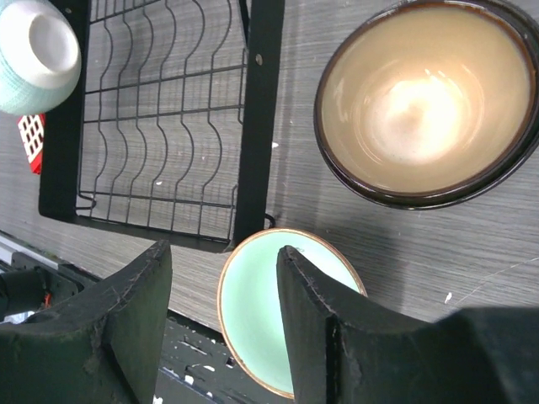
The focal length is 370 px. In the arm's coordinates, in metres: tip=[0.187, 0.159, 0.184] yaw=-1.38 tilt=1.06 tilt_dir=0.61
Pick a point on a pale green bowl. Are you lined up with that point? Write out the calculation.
Pale green bowl: pixel (253, 311)
Where the gripper would land if it went straight down: (326, 241)
Gap right in the picture: about -0.072 m
Gap up in the picture: about -0.060 m
Picture right, in the arm's axes = (cos(yaw), sin(yaw)) = (cos(-1.38), sin(-1.38)) = (0.190, -0.982)
Picture up, in the arm's axes = (-sin(yaw), cos(yaw)) = (0.982, 0.190)
Move = gap right * picture right + gap up * picture up = -0.072 * (0.190, -0.982) + (-0.060) * (0.982, 0.190) = (-0.073, 0.059) m
New position = tip + move = (0.187, 0.159) + (-0.073, 0.059) = (0.114, 0.218) m
Length of the move = sqrt((-0.073)^2 + 0.059^2) = 0.094 m
Lined up (within 0.02 m)? 0.094 >= 0.02, so no
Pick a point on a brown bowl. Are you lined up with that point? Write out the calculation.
Brown bowl: pixel (432, 101)
Where the gripper would land if it went straight down: (326, 241)
Gap right in the picture: about 0.061 m
Gap up in the picture: about 0.092 m
Picture right, in the arm's axes = (cos(yaw), sin(yaw)) = (cos(-1.38), sin(-1.38)) = (0.190, -0.982)
Picture up, in the arm's axes = (-sin(yaw), cos(yaw)) = (0.982, 0.190)
Move = gap right * picture right + gap up * picture up = 0.061 * (0.190, -0.982) + 0.092 * (0.982, 0.190) = (0.102, -0.042) m
New position = tip + move = (0.187, 0.159) + (0.102, -0.042) = (0.289, 0.117) m
Length of the move = sqrt(0.102^2 + (-0.042)^2) = 0.110 m
Lined up (within 0.02 m)? 0.110 >= 0.02, so no
